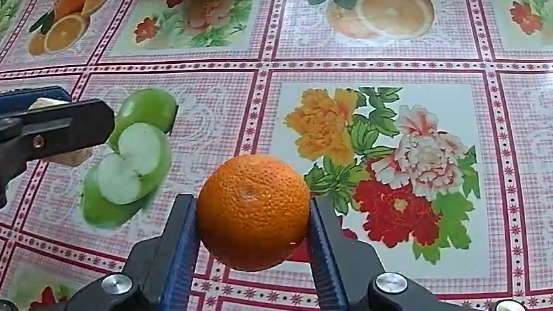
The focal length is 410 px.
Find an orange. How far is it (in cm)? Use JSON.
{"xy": [252, 208], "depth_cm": 10.8}
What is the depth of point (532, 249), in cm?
13.0
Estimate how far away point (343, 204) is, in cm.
16.8
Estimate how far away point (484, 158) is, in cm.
16.2
